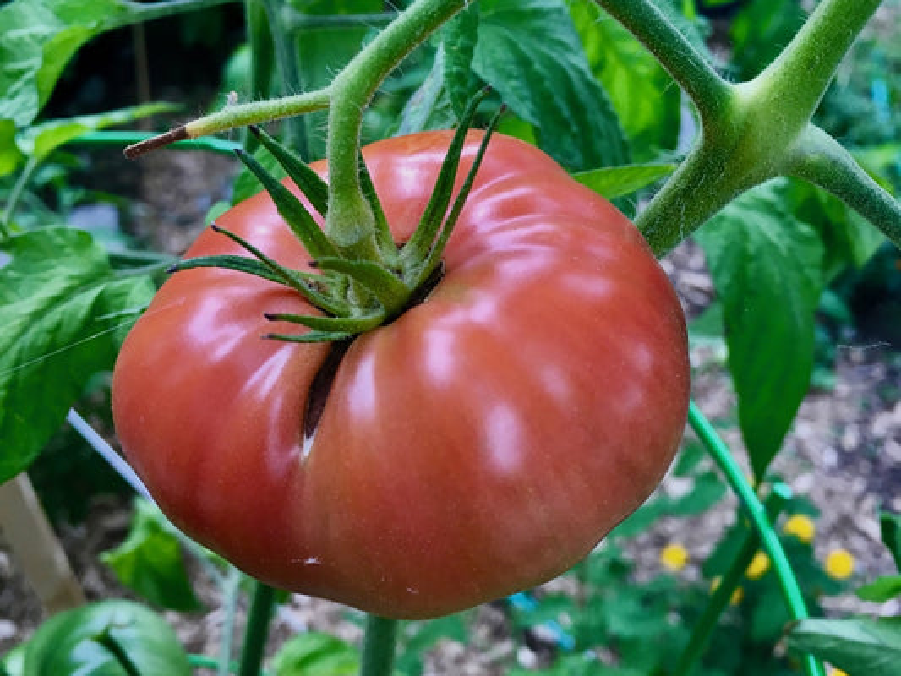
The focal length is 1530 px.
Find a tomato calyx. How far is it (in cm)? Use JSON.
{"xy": [340, 267], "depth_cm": 25.6}
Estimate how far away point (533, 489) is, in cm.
25.8
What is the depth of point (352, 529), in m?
0.26
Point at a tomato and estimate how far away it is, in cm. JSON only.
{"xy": [418, 396], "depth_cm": 25.9}
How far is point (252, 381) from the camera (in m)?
0.27
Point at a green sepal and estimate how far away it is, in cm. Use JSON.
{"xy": [457, 207], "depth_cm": 26.9}
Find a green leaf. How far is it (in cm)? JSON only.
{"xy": [766, 311], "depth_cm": 37.6}
